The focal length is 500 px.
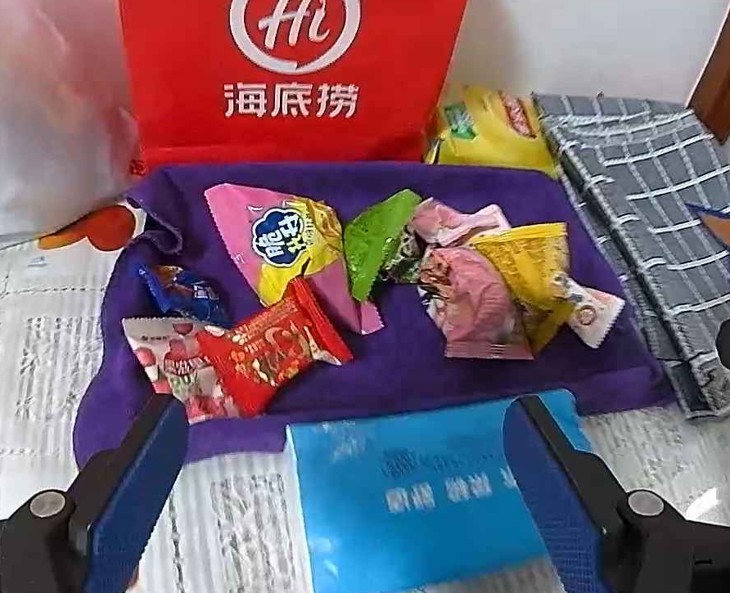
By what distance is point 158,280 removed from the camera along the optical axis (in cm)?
27.8

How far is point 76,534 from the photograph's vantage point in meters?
0.065

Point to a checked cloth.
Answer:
(641,209)

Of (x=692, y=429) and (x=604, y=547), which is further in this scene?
(x=692, y=429)

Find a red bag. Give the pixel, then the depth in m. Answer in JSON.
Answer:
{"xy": [297, 3], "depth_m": 0.276}

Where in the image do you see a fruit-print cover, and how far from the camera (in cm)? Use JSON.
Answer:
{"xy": [27, 371], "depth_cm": 27.1}

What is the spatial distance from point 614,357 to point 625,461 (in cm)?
7.4

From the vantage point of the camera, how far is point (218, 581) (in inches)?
8.84

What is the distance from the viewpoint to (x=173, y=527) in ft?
0.780

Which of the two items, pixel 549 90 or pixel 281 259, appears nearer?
pixel 281 259

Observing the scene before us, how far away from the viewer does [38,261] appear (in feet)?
1.050

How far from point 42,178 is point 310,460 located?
263 millimetres

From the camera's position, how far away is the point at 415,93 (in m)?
0.347

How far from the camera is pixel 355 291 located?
31.2 centimetres

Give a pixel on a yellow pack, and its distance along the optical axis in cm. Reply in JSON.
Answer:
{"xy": [485, 128], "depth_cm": 42.9}

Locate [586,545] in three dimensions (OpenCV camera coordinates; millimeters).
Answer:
(37, 42, 71)

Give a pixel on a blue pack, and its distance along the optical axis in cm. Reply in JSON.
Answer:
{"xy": [421, 504], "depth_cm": 21.0}

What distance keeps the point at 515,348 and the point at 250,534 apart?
0.666 ft

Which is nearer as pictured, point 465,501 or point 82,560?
point 82,560

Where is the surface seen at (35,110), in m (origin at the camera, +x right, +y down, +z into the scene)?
(-0.213, -0.118, 0.259)

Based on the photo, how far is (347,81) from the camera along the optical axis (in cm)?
32.9

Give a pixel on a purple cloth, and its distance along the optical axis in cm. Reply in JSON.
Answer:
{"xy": [437, 371], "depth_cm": 31.8}

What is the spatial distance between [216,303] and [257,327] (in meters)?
0.056
